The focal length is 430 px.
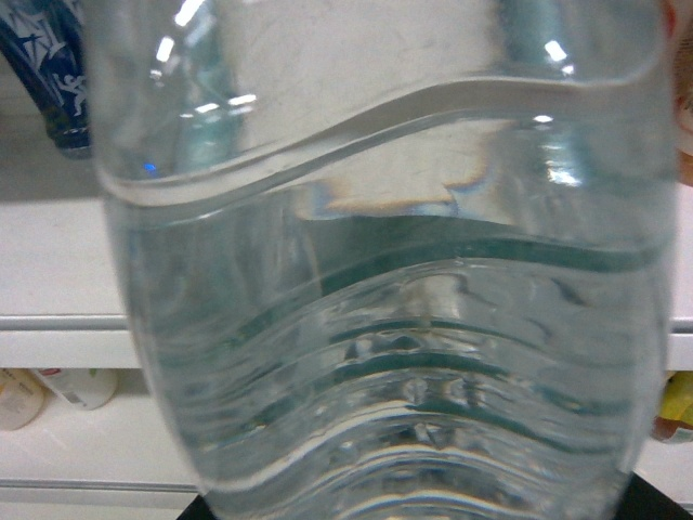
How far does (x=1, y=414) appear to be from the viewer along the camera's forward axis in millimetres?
528

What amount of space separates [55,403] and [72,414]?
33 mm

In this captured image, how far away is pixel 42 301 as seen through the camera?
30.0 cm

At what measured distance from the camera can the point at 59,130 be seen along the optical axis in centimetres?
42.4

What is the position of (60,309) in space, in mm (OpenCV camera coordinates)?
(-200, 28, 292)

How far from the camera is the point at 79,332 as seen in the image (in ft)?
0.918

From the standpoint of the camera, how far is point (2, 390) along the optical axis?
1.701ft

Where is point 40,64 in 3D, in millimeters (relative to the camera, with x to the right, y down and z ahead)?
(-276, -180, 379)

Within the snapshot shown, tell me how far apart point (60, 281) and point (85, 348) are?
0.064 metres

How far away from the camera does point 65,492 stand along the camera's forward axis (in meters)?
0.507

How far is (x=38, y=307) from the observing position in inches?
11.68

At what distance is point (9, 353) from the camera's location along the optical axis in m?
0.288

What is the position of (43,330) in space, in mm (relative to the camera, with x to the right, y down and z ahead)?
(-203, 41, 281)

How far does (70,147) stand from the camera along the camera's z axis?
44.2 cm
